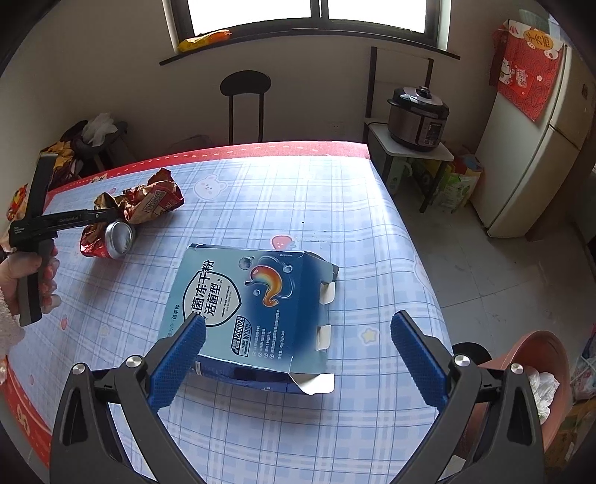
which is deeper the black chair near (x=246, y=83) or the wrapper near (x=153, y=198)
The black chair.
Please verify whether the lens is less than 40 cm from the can near (x=119, y=235). Answer yes or no.
Yes.
What's the range from the camera to the surface at (x=289, y=123)? Use centimeters.
114.2 cm.
What's the range from the camera to the flattened blue carton near (x=253, y=301)? Use centimeters.
19.7 cm.
Tell me the distance from the viewpoint to the surface at (x=365, y=87). Use centimeters.
95.3 cm.
does the surface at (x=373, y=202) exceed 17 cm in distance from the camera
Answer yes or no.
Yes.
Camera distance of the rice cooker near (x=417, y=115)? Use centimeters.
73.6 cm.
